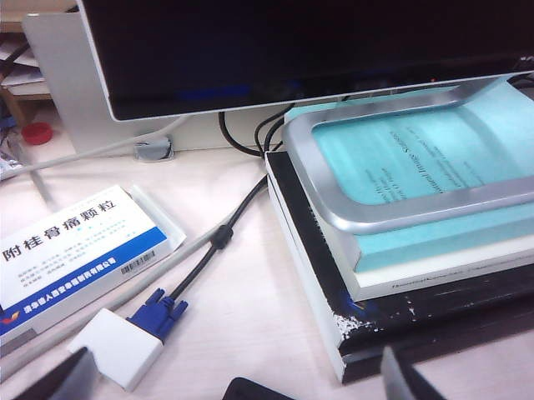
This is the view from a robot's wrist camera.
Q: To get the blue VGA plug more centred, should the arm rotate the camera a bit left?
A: yes
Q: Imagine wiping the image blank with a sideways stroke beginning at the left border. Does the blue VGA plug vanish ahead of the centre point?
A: yes
